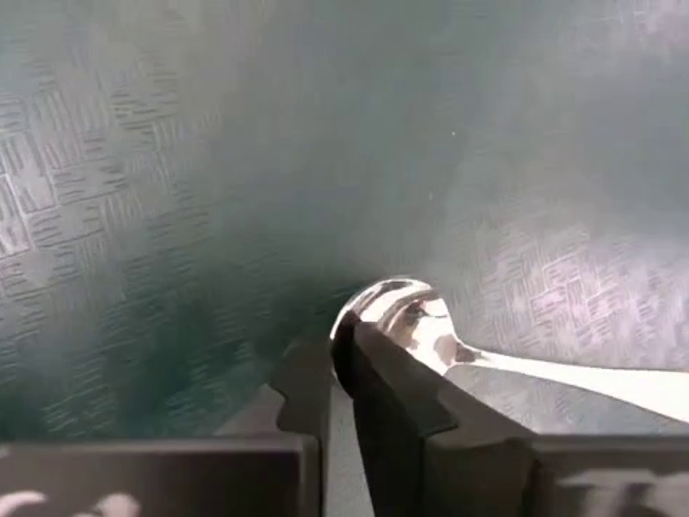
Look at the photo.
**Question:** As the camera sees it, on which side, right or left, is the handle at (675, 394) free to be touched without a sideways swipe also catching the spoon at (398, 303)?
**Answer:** right

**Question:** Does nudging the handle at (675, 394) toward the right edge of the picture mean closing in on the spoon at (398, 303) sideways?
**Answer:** no

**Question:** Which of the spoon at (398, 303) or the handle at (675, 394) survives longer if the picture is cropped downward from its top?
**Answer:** the handle

